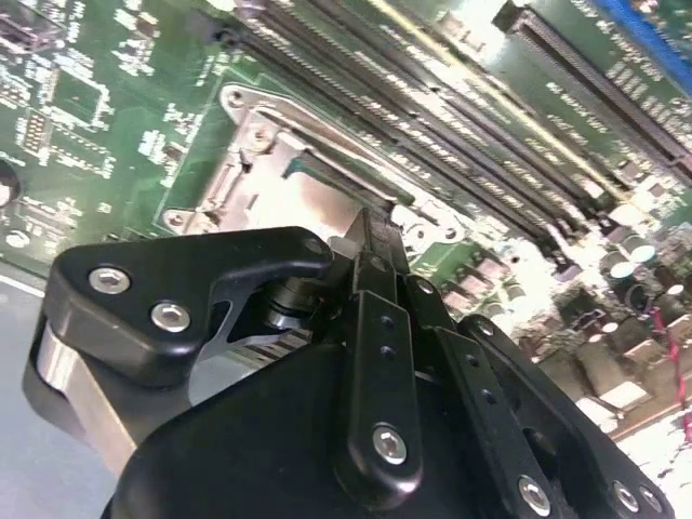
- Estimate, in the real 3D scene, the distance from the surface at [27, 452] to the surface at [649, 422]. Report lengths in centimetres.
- 33.3 cm
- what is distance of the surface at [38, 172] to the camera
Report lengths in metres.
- 0.161 m
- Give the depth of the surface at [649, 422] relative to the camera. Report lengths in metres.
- 0.185 m
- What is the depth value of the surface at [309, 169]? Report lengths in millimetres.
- 152 mm
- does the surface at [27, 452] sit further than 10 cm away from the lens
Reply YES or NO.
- YES
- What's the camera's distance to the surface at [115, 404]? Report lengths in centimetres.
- 6.4 cm
